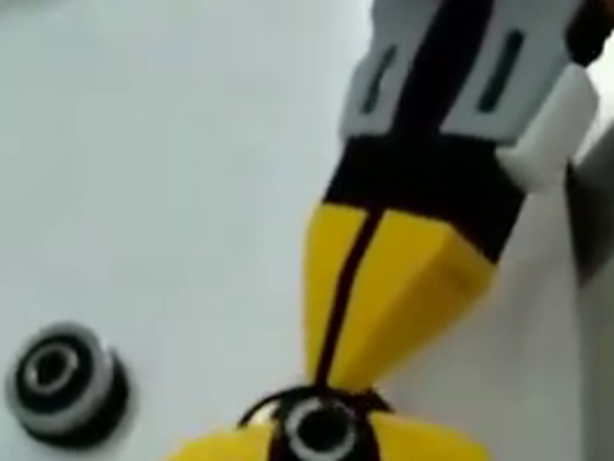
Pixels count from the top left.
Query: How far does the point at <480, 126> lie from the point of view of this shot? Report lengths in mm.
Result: Approximately 107 millimetres.
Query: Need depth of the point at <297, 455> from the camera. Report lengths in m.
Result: Approximately 0.121 metres.
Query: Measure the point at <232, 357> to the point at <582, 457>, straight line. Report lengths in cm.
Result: Approximately 12.2 centimetres.
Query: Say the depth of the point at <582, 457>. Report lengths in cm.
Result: Approximately 12.7 centimetres.
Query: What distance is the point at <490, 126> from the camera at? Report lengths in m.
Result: Approximately 0.106 metres.
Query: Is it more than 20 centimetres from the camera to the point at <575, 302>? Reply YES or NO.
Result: NO.
